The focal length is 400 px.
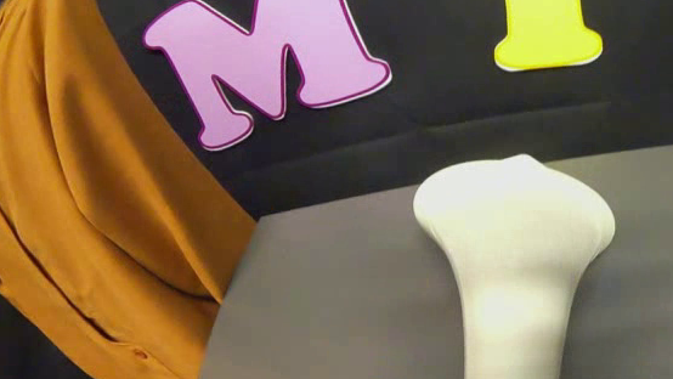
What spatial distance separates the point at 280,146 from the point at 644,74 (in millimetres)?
644

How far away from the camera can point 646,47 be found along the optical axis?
0.46 metres

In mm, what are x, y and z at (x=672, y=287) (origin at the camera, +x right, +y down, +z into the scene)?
(172, 58, 147)

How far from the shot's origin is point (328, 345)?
0.23 m

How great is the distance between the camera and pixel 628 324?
0.15m

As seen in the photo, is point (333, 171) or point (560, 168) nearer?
point (560, 168)

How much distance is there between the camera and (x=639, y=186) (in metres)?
0.21

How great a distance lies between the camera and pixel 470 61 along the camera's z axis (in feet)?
1.79

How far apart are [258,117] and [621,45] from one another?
2.002ft

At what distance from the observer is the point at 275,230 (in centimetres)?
36.6

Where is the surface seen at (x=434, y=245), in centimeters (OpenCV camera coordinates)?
(6.4, 4.3, 25.5)

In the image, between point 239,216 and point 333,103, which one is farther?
point 333,103

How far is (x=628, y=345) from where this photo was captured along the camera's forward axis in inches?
5.49

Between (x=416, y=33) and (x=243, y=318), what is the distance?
0.47 meters

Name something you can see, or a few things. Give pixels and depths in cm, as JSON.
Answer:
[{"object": "steamer", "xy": [510, 354], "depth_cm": 14.1}]

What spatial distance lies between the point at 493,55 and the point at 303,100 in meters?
0.31

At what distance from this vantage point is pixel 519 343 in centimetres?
14.3
